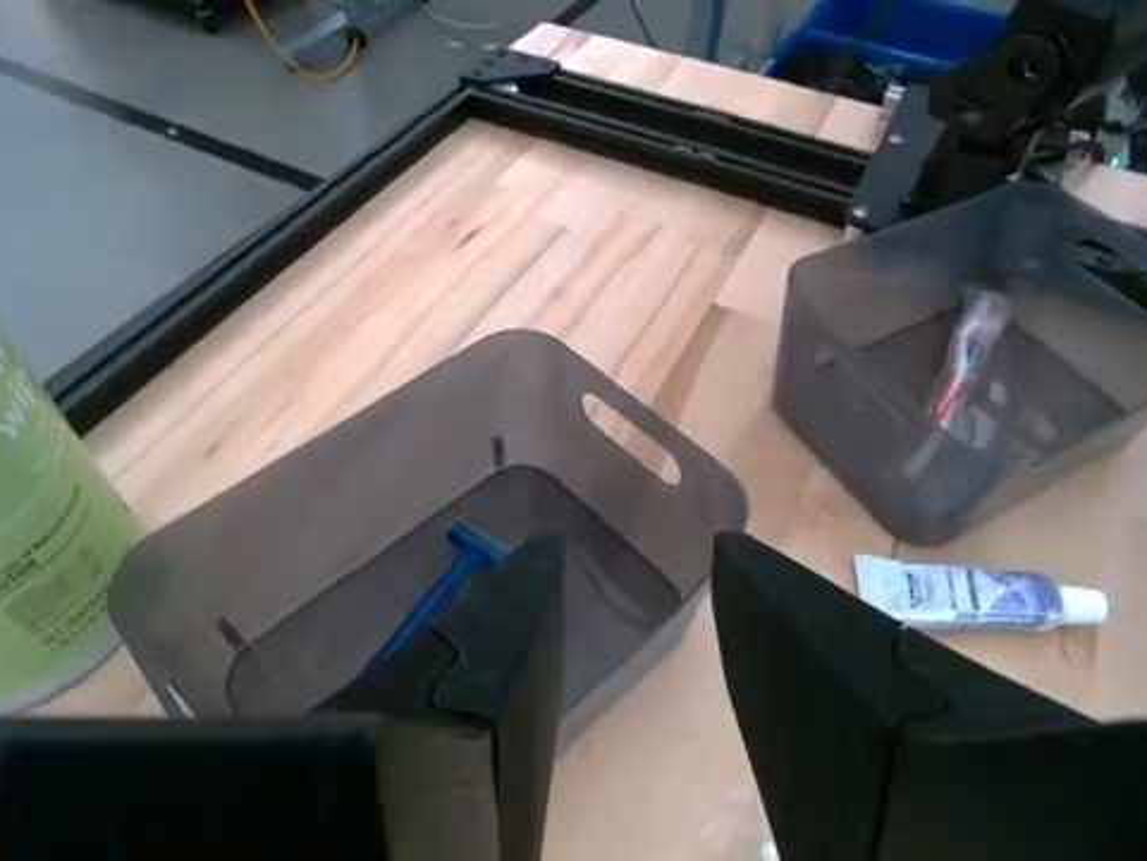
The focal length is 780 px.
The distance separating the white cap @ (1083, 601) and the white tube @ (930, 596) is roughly 6.3 centimetres.
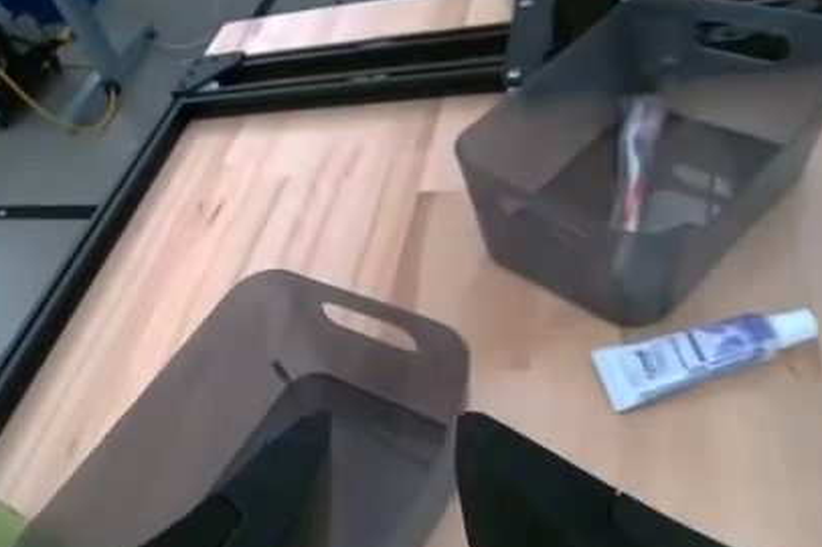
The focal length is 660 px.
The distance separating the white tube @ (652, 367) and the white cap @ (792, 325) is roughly 6.7 centimetres.
